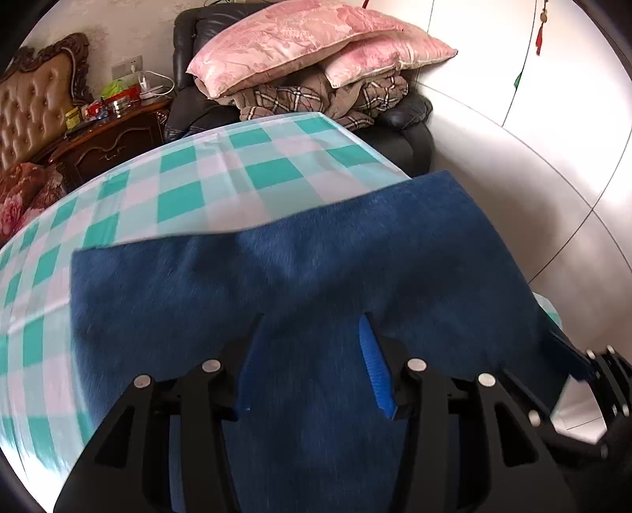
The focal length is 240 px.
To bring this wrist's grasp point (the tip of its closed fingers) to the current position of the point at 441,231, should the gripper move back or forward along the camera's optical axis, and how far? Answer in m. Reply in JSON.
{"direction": "forward", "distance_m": 0.023}

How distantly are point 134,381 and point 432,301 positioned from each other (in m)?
0.154

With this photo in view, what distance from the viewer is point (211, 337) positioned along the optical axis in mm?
116

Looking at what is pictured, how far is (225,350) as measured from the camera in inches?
3.32

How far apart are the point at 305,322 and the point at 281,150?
0.250 meters

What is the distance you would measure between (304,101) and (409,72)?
55.7 centimetres

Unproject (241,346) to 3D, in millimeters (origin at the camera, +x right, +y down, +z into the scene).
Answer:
(-29, 35, 88)

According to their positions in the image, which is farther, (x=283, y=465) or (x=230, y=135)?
(x=230, y=135)

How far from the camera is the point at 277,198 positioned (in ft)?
0.773

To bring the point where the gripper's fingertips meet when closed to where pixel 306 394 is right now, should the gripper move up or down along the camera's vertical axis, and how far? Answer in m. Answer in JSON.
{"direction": "down", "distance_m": 0.032}

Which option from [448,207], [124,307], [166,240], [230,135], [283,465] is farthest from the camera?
[230,135]

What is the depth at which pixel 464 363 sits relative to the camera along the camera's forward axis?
0.370 ft

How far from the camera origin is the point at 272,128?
34.5 centimetres

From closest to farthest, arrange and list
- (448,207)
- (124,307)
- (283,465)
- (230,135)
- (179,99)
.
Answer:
1. (283,465)
2. (124,307)
3. (448,207)
4. (230,135)
5. (179,99)

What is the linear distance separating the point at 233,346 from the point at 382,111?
0.836 metres

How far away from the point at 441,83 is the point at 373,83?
31.6 centimetres

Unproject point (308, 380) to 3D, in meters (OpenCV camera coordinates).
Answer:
(-0.003, 0.061, 0.110)

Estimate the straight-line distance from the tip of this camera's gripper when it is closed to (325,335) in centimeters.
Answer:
1.0

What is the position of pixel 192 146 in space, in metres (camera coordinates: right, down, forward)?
(-0.188, -0.172, 0.310)

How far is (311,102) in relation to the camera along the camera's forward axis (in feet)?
1.811

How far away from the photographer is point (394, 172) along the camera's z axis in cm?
28.0

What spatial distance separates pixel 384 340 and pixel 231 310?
8.3 cm

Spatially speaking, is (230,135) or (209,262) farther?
(230,135)

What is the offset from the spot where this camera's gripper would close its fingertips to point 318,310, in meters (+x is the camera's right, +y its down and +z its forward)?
(0.002, -0.005, 0.004)

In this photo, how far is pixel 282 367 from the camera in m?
0.113

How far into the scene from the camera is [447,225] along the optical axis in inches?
6.09

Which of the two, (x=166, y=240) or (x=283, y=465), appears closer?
(x=283, y=465)
